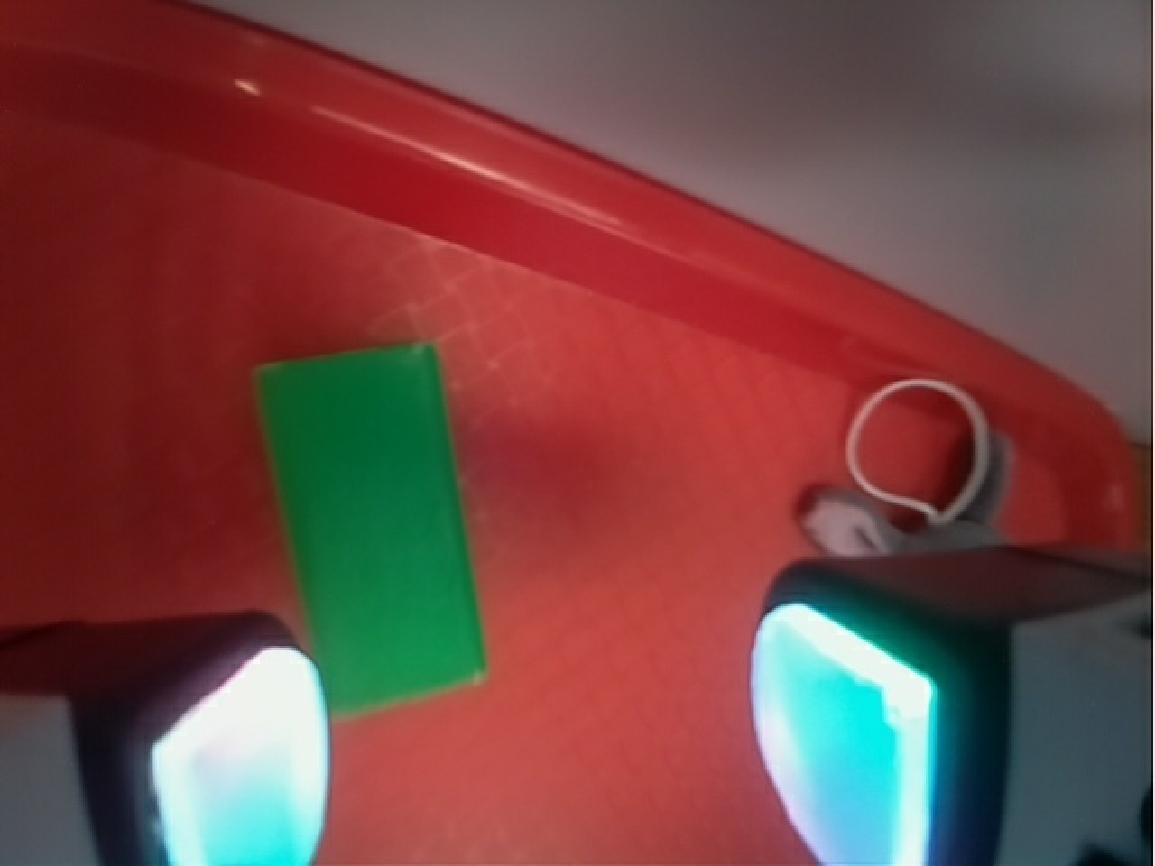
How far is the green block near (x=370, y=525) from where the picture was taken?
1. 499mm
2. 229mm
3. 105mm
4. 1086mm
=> 3.
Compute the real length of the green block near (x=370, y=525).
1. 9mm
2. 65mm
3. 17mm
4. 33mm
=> 2.
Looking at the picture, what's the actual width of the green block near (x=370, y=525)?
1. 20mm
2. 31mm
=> 2.
